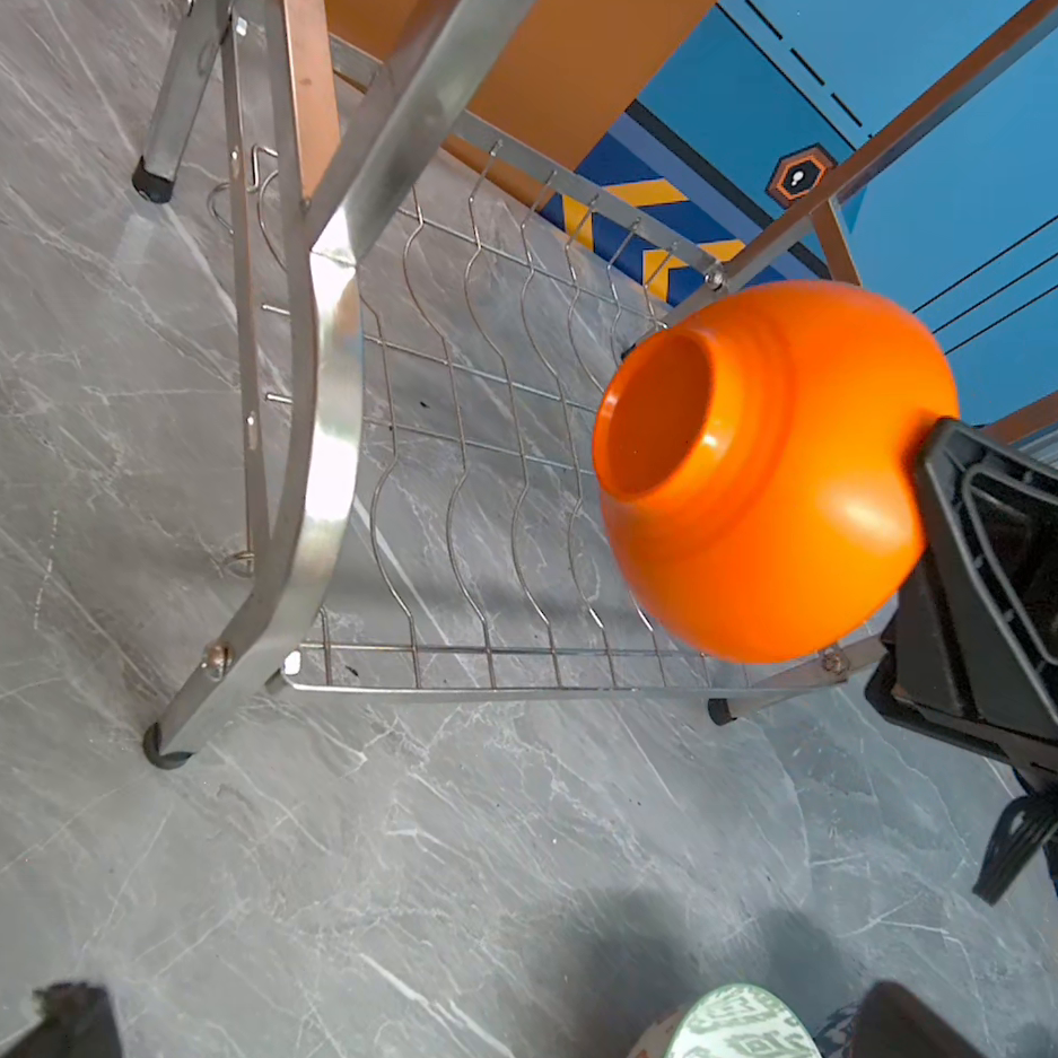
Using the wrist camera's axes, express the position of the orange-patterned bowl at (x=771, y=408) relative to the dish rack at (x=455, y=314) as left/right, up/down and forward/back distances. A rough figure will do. Right 92 mm, down 102 mm, back 232 mm
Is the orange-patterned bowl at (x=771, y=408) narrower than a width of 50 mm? No
